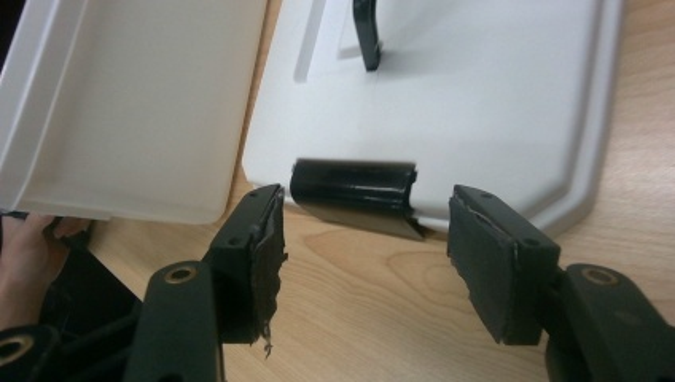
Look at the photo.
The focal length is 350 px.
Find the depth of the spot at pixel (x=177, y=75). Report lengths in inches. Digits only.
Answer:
8.7
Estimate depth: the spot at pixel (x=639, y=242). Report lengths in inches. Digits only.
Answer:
4.4
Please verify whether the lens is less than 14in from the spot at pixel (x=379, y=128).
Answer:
Yes
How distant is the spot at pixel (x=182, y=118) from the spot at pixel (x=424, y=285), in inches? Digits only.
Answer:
7.1
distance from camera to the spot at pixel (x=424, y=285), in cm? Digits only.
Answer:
15.4
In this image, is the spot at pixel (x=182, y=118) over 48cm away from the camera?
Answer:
No
